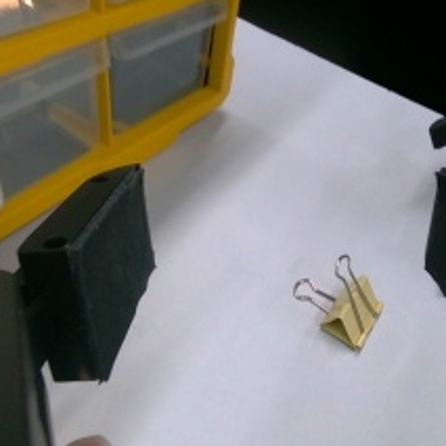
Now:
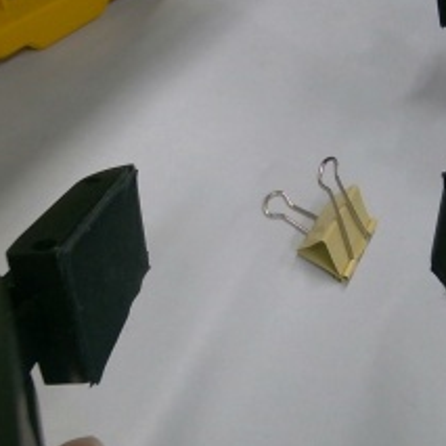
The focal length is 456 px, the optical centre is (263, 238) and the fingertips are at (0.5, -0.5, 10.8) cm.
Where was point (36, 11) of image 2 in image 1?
[131, 146]
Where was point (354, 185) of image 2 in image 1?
[364, 275]
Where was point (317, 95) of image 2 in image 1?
[335, 203]
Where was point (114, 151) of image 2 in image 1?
[180, 248]
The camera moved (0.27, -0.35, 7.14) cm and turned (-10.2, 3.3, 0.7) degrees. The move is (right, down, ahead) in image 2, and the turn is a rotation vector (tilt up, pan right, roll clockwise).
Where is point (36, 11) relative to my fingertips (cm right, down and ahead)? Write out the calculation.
In image 1: (131, 146)
Lens distortion: small
With the camera's turn undone = (131, 146) rotated by (10.2, -3.3, -0.7) degrees = (92, 57)
Disparity in x = 92 - 36 = 56 px
Pixels from centre = 92 - 263 = -171 px
Depth = (focal length * move right - pixels from centre * move ahead) / disparity = (456 * 0.27 - (-171) * 7.14) / 56 = (123.12 - (-1220.94)) / 56 = 1344.06 / 56 = 24.0 cm
Right of the camera ≈ -12.1 cm
Down from the camera ≈ -12.2 cm
From the fingertips = (right, down, depth) - fingertips = (-12.1, -12.2, 24.0) - (0.5, -0.5, 10.8) = (-12.6, -11.7, 13.2) cm
Would closing now pinch that exact spot? no
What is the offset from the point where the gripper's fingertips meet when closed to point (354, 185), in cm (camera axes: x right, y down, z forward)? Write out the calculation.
In image 1: (364, 275)
Lens distortion: small
With the camera's turn undone = (364, 275) rotated by (10.2, -3.3, -0.7) degrees = (337, 193)
Disparity in x = 337 - 354 = -17 px
Pixels from centre = 337 - 263 = 74 px
Depth = (focal length * move right - pixels from centre * move ahead) / disparity = (456 * 0.27 - 74 * 7.14) / (-17) = (123.12 - 528.36) / (-17) = -405.24 / (-17) = 23.8 cm
Right of the camera = (x - centre x) * depth / focal length = (354 - 263) * 23.8 / 456 = 4.7 cm
Down from the camera = (y - centre y) * depth / focal length = (185 - 238) * 23.8 / 456 = -2.8 cm
From the fingertips = (right, down, depth) - fingertips = (4.7, -2.8, 23.8) - (0.5, -0.5, 10.8) = (4.2, -2.3, 13.0) cm
Would closing now pinch that exact spot? no
